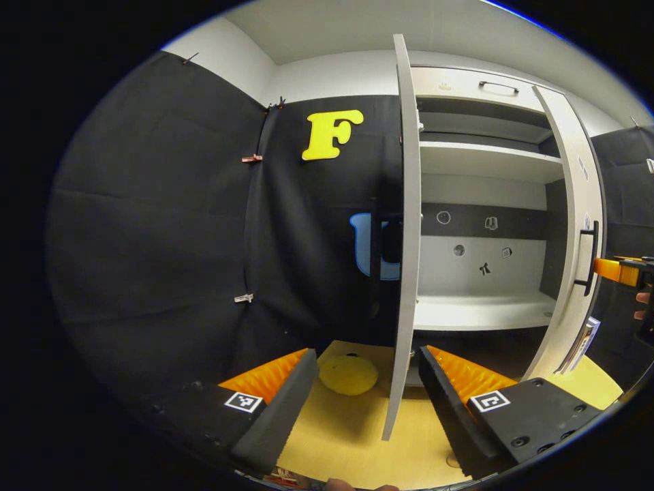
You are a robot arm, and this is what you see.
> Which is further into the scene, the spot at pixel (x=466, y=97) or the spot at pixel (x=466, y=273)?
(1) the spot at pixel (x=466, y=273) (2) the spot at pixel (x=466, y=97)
(1) the spot at pixel (x=466, y=273)
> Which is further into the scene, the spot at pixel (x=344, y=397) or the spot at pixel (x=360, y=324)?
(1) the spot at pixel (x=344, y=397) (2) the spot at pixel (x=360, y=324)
(2) the spot at pixel (x=360, y=324)
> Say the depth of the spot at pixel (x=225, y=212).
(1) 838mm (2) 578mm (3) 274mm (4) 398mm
(1) 838mm
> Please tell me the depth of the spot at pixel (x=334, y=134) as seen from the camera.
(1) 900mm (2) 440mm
(1) 900mm
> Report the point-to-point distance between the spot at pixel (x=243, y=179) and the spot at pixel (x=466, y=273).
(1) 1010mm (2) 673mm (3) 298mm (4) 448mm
(1) 1010mm
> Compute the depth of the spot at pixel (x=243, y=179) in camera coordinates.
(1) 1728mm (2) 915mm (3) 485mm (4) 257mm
(2) 915mm
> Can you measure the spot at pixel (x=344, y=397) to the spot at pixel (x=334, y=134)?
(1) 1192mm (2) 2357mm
(1) 1192mm
